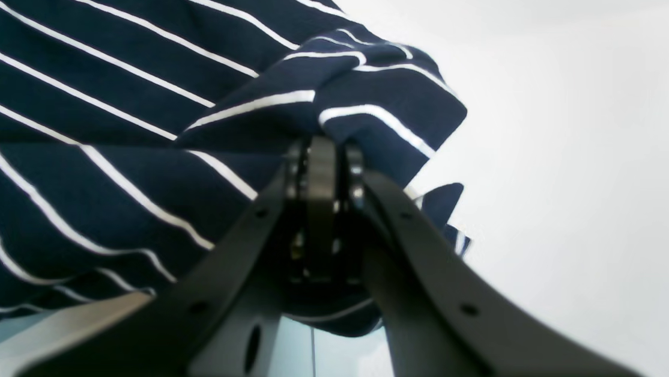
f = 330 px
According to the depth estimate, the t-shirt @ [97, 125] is 16.4 cm from the camera.
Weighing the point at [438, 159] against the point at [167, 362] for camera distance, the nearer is the point at [167, 362].
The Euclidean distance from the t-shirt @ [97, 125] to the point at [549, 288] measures 29.1 cm.
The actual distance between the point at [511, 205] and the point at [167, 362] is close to 22.6 cm.
